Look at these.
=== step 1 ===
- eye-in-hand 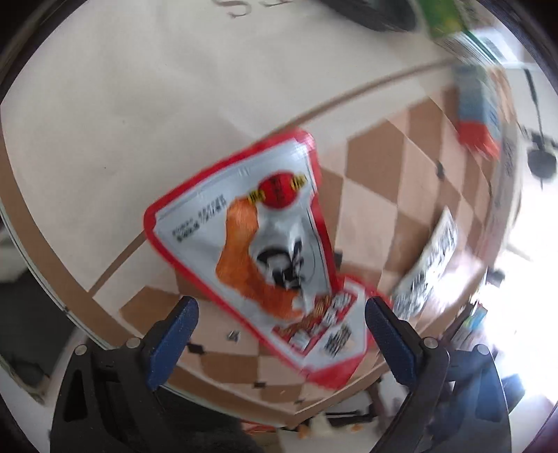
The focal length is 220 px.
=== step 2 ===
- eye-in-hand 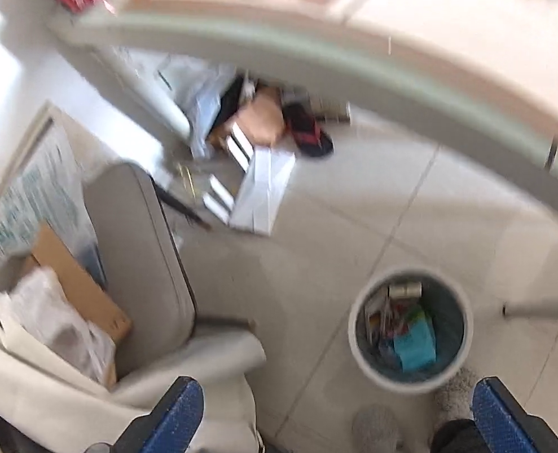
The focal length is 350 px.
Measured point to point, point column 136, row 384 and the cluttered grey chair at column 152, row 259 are 21 cm apart.
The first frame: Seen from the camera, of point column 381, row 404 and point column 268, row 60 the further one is point column 381, row 404.
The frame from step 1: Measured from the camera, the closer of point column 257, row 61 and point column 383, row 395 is point column 257, row 61.
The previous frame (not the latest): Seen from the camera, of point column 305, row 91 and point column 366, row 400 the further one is point column 366, row 400.
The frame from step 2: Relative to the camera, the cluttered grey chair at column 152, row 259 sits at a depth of 57 cm.
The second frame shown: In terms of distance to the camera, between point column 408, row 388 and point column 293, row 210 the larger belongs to point column 293, row 210.
